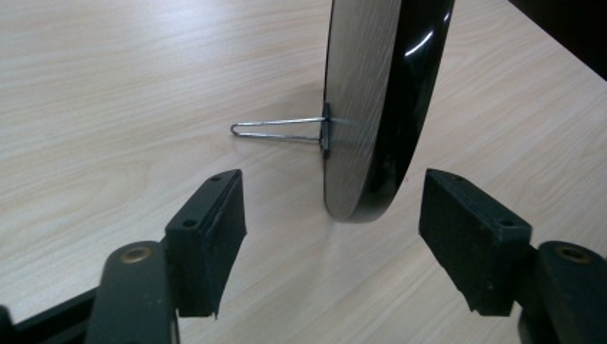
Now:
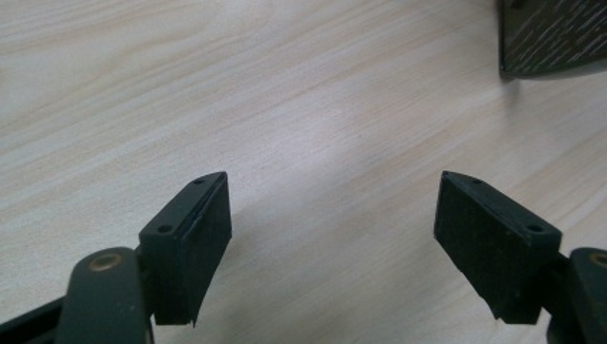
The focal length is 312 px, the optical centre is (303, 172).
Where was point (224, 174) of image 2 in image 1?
on the gripper
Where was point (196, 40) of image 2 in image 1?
[80, 215]
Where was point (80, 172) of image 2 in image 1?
out of view
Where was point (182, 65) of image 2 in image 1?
[64, 237]
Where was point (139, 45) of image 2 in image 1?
[29, 222]
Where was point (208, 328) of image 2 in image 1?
out of view
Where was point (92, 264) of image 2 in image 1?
on the gripper
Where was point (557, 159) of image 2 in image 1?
[357, 288]
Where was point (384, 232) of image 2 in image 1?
out of view
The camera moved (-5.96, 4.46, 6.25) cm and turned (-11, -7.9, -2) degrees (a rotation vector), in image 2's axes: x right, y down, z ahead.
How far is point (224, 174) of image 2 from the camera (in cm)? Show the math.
In image 1: it moves with the camera, so can't triangulate
Depth ≈ 9.4 cm
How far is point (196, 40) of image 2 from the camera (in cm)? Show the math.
In image 1: (80, 215)
Lens distortion: small
Corrected for the turn = (80, 215) rotated by (11, 7.9, 2) degrees = (140, 147)
Disparity in y = 147 - 40 = 107 px
Pixels from centre = 147 - 172 = -25 px
Depth = (focal length · move down - pixels from centre · move ahead) / disparity = (312 · 4.46 - (-25) · 6.25) / 107 = (1391.52 - (-156.25)) / 107 = 1547.77 / 107 = 14.5 cm
